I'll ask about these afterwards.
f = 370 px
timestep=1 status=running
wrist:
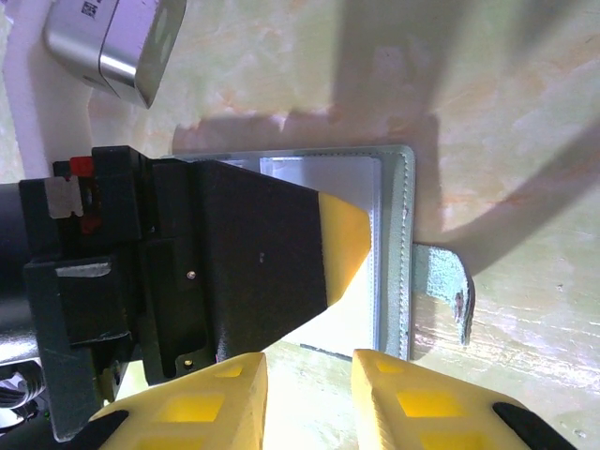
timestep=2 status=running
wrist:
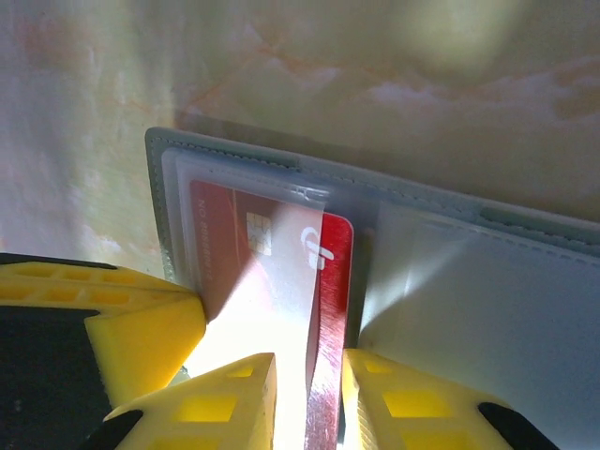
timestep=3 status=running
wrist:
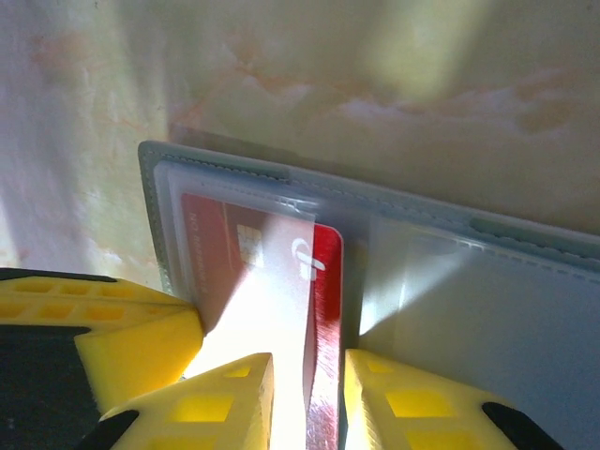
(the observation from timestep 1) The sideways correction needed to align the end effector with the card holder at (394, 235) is four centimetres to the right.
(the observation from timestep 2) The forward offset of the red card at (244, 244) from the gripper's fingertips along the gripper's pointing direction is two centimetres.
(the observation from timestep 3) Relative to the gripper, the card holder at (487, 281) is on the right.
